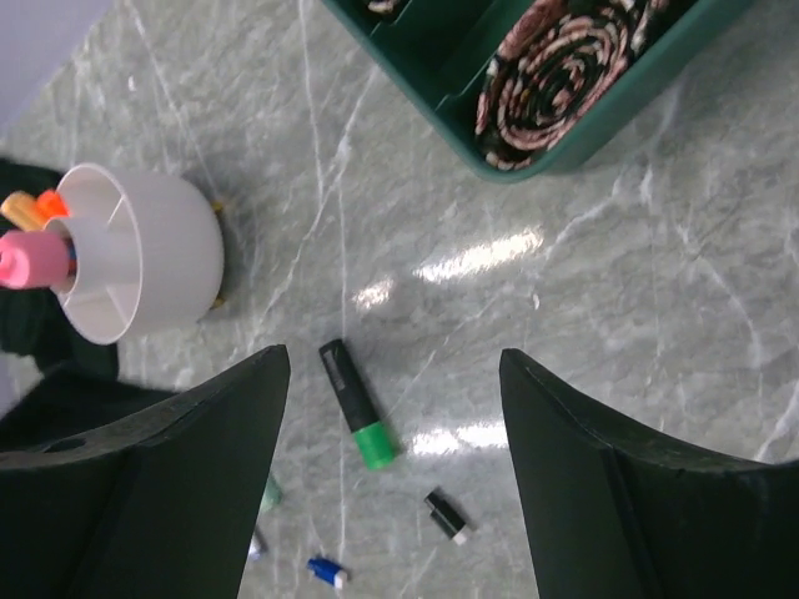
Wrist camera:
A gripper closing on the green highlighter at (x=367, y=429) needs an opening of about 2.4 centimeters.
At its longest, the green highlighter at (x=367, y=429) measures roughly 10.4 centimeters.
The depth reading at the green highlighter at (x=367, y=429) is 37.7 centimeters.
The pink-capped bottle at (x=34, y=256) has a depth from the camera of 35.2 centimeters.
